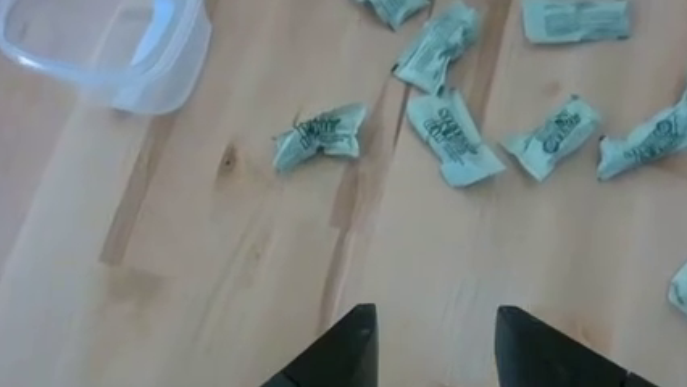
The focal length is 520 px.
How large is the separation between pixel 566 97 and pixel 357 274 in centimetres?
15.3

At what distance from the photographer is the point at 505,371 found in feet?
0.31

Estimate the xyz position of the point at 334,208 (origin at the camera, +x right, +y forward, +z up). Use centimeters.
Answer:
(-0.4, 27.5, -0.8)

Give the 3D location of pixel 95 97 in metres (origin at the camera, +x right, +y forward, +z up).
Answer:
(-0.133, 0.301, 0.051)

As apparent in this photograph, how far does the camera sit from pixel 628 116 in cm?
28.1

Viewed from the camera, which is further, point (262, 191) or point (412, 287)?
point (262, 191)

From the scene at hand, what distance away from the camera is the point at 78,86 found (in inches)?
11.99

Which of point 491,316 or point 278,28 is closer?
point 491,316

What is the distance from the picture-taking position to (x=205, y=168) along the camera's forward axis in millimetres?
285

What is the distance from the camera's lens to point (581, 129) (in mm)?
271

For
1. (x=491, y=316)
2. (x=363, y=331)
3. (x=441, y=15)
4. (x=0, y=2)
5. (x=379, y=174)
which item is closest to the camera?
(x=363, y=331)

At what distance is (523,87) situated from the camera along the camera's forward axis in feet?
0.95

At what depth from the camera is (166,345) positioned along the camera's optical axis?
25.8 centimetres

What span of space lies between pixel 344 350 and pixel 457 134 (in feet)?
0.69

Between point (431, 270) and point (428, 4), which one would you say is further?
point (428, 4)

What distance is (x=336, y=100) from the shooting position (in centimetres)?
29.3

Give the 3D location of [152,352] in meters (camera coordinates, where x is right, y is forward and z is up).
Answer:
(-0.093, 0.257, -0.078)

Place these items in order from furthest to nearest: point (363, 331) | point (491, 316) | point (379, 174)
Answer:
point (379, 174), point (491, 316), point (363, 331)

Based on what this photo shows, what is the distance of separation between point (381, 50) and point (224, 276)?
0.494 feet

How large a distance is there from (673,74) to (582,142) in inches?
2.81

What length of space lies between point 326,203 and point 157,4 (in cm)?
15.4

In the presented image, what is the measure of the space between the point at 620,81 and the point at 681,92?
3.6cm

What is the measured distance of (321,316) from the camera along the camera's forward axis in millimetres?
258
